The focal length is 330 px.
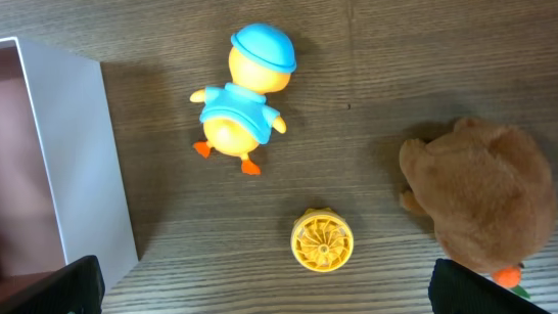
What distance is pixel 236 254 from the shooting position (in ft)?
1.00

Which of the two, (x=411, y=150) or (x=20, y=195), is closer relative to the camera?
(x=411, y=150)

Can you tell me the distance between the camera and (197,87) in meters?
0.29

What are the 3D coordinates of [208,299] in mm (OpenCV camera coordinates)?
(-66, 134, 311)

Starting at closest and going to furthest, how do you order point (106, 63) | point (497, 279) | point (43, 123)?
point (43, 123), point (497, 279), point (106, 63)

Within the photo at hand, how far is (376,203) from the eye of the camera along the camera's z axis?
0.29 meters

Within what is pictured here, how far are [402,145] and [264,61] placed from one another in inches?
5.52

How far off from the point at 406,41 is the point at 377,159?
0.334 ft

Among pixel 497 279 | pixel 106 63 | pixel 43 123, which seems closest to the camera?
pixel 43 123

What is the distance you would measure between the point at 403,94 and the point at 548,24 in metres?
0.13

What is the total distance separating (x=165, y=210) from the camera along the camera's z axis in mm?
303

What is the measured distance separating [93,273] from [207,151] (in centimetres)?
20.2

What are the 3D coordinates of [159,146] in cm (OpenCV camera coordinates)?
(-10.8, -0.9, 29.7)

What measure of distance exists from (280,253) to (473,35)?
24.9cm

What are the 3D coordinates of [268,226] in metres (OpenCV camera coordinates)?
(-0.010, 0.063, 0.301)

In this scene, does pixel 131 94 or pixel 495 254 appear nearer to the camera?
pixel 495 254

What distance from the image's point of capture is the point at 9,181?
304mm

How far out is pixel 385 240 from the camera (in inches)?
11.76

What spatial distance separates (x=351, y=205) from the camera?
11.67 inches

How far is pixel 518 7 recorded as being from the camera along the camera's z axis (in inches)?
10.77

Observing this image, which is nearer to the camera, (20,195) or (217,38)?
(217,38)

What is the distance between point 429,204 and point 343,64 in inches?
5.16

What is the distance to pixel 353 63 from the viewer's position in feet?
0.93
